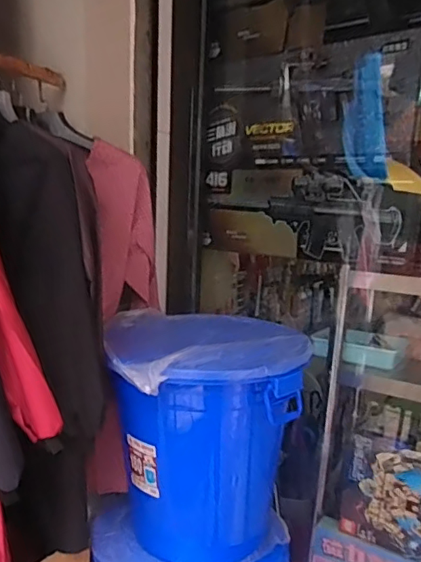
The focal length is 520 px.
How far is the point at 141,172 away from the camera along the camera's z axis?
1.316 m

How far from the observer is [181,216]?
1613 millimetres

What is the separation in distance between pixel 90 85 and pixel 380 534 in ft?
4.716

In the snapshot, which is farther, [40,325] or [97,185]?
[97,185]

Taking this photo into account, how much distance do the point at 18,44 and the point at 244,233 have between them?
0.766 m

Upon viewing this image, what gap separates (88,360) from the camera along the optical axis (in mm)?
1077

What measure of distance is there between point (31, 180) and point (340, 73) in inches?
31.29

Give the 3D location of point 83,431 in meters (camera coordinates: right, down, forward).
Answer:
(-0.271, 0.321, 1.073)

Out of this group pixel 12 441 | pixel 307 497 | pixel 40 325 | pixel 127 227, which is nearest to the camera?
pixel 12 441

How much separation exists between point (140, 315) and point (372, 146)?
74.4cm

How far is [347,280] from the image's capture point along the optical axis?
144.3 centimetres

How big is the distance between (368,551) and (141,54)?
4.975 feet

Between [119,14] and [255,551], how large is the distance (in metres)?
1.429

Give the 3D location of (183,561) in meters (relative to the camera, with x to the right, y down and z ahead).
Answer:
(-0.067, 0.708, 1.241)

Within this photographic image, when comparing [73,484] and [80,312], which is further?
[73,484]

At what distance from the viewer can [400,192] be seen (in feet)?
4.167

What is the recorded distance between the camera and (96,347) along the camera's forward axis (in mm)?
1095

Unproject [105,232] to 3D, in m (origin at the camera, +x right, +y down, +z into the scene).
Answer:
(-0.261, -0.115, 1.306)

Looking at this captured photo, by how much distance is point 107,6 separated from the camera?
54.33 inches

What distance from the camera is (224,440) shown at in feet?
4.114

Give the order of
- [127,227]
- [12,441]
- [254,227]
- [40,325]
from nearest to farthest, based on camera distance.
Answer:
[12,441], [40,325], [127,227], [254,227]

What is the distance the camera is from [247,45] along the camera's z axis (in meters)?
1.704

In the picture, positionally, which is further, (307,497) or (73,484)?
(307,497)
